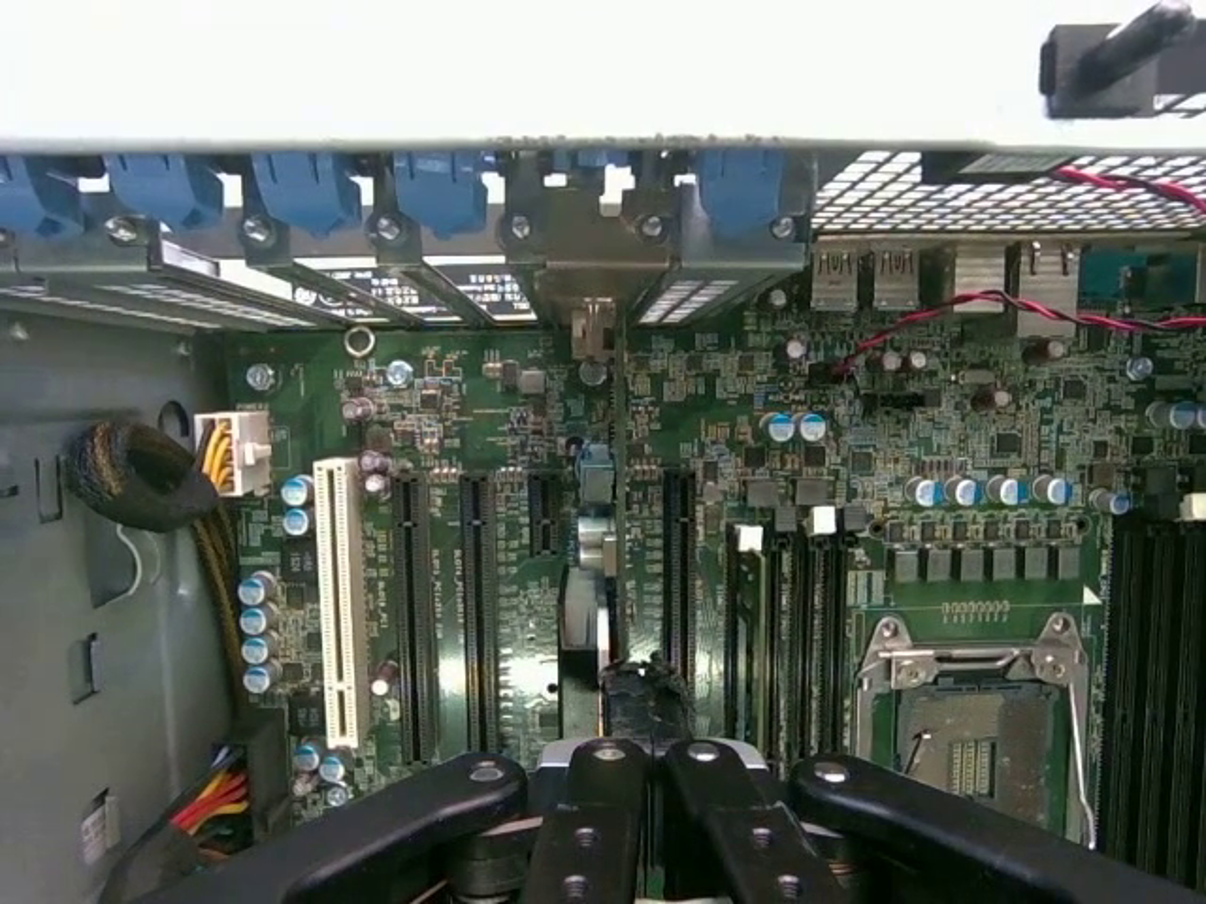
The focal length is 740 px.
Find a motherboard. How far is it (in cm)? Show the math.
Pixel: (856, 545)
Edge pixels: (240, 536), (1110, 563)
Size in pixels = √((1110 − 240)² + (563 − 536)²) = 870 px
True size ≈ 27.3 cm
Depth = focal length × true size ÷ size in pixels = 740 × 27.3 ÷ 870 = 23.2 cm
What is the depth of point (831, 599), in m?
0.232
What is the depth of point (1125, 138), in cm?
7.7
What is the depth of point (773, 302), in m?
0.220
